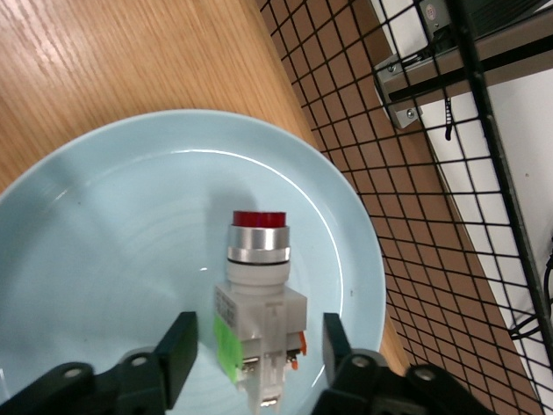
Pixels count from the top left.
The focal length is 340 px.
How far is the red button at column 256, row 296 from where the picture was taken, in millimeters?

approx. 136 millimeters

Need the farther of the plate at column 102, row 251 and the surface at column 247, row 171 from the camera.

the surface at column 247, row 171

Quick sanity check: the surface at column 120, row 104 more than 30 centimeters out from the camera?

no

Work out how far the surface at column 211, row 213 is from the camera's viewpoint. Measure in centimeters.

approx. 16.0 centimeters

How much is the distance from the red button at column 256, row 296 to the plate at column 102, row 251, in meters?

approx. 0.067 meters

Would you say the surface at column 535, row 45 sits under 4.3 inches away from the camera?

no

